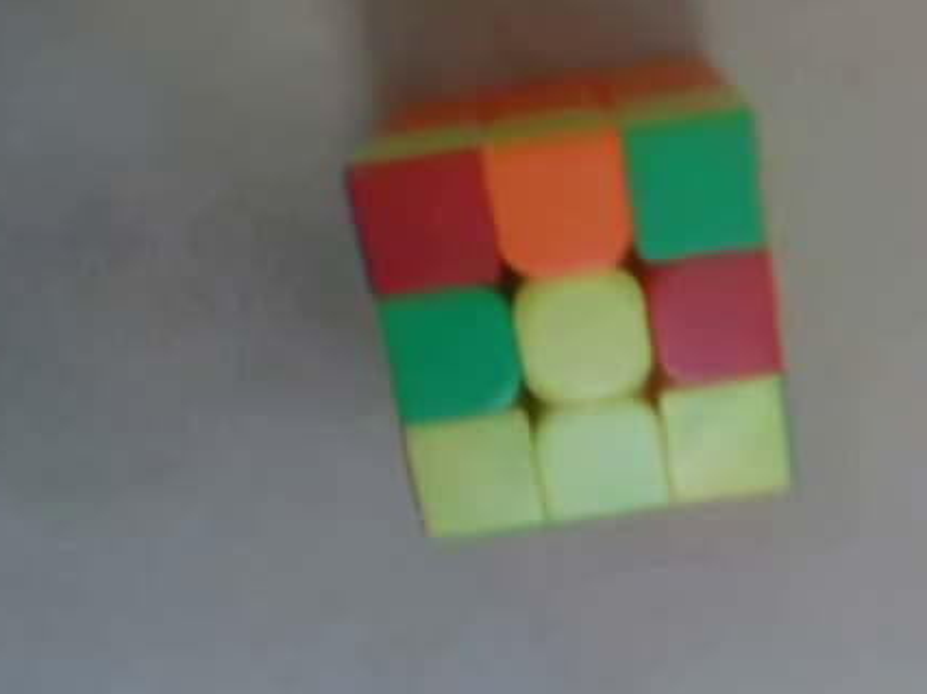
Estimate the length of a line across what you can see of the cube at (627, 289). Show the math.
Actual size ≈ 5.4 cm
Opposite edges: (382, 325), (768, 269)
Apparent size = √((768 − 382)² + (325 − 269)²) = 390 px
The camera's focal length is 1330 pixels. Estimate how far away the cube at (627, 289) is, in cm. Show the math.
Distance from the camera = focal length × actual size / apparent size = 1330 × 5.4 / 390 = 18.4 cm
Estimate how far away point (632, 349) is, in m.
0.189
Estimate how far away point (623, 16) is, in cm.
22.8
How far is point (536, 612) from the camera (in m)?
0.267
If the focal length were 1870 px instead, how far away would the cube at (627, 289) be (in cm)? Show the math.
Distance from the camera = focal length × actual size / apparent size = 1870 × 5.4 / 390 = 25.9 cm
